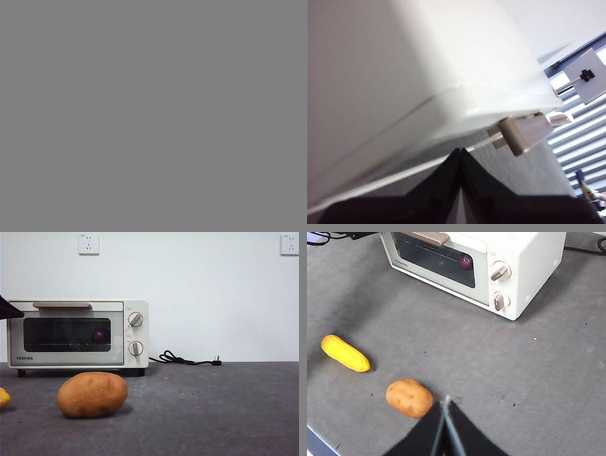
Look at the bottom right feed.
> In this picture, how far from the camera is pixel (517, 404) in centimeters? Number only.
56.8
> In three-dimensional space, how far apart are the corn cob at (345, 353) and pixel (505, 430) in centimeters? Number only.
35.6
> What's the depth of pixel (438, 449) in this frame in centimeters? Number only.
10.3
